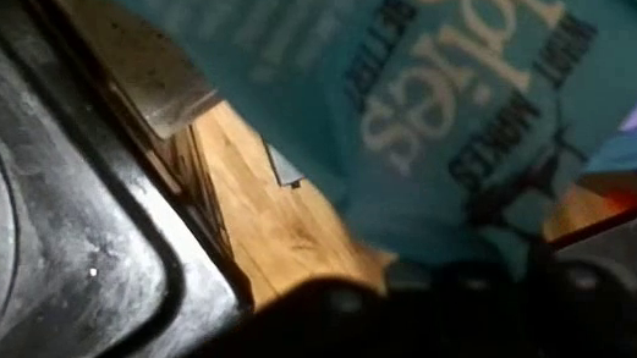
Of the pair the point at x=456, y=198 and the point at x=51, y=136, the one farther out is the point at x=51, y=136.
Looking through the camera, the point at x=629, y=260 is about 52.8 cm away.
From the viewpoint of this photo, the point at x=439, y=209 is 13.5 cm away.
The distance from the camera to the point at x=459, y=269 is 13.1 cm.
The camera sees the point at x=440, y=27 at a depth of 13.2 cm.
The actual distance between the point at x=440, y=27 and the point at x=439, y=209 is close to 2.7 cm.
Going straight from the point at x=459, y=269 to the point at x=456, y=198 covers 1.1 cm.
The estimated depth of the point at x=486, y=132 from the camera is 13.1 cm.
